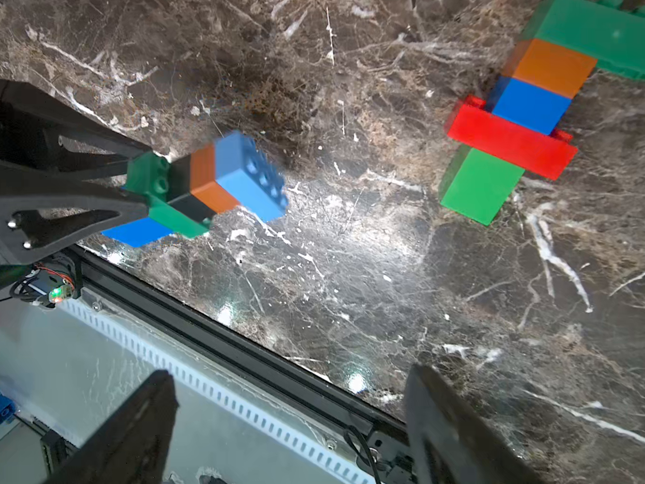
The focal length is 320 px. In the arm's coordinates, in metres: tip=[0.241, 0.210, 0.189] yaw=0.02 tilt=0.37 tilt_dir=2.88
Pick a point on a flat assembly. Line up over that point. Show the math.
Flat assembly: at (526, 103)
Going straight down, the gripper lands at: (374, 192)
Offset right in the image ≈ 0.080 m
Offset up in the image ≈ 0.068 m
Image right, in the arm's axes = (cos(yaw), sin(yaw)) = (cos(0.02), sin(0.02)) = (1.000, 0.020)
Image up, in the arm's axes = (-sin(yaw), cos(yaw)) = (-0.020, 1.000)
Move = offset right · image right + offset up · image up = 0.080 · (1.000, 0.020) + 0.068 · (-0.020, 1.000) = (0.079, 0.070) m
New position = tip + move = (0.241, 0.210) + (0.079, 0.070) = (0.320, 0.280) m
Length of the move = √(0.079² + 0.070²) = 0.106 m
Lined up to begin with (within 0.02 m)? 0.106 ≥ 0.02, so no
